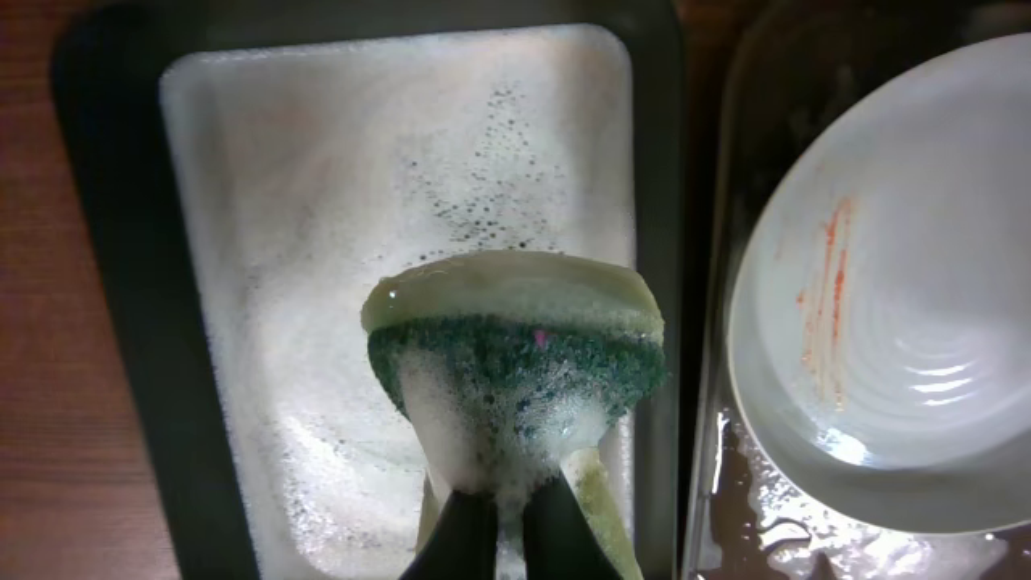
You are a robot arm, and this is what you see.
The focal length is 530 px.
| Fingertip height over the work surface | 119 mm. |
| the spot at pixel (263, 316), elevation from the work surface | 0 mm. |
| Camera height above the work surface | 203 mm. |
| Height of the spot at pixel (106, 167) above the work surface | 31 mm. |
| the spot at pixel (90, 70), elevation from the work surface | 31 mm. |
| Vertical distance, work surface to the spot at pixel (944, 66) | 0 mm. |
